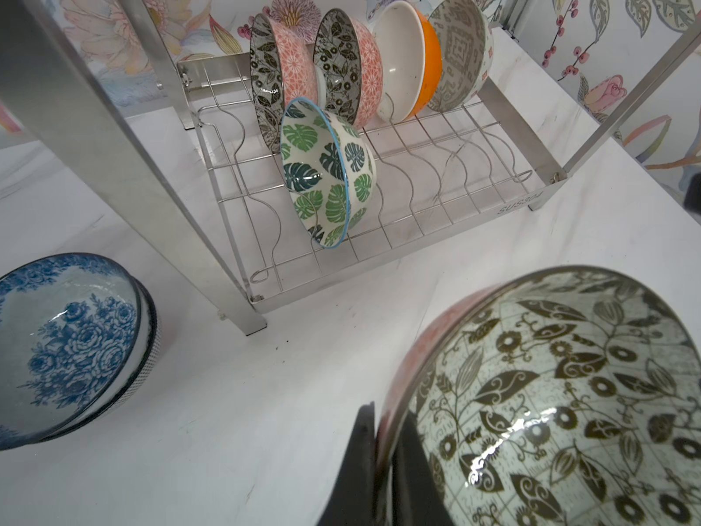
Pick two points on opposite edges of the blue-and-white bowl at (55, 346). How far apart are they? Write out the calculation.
Actual size ≈ 11.6 cm
Edges: (63, 254), (63, 435)
Apparent size = 435 − 254 = 181 px
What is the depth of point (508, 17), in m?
0.62
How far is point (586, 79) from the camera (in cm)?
57.0
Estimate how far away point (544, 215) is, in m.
0.41
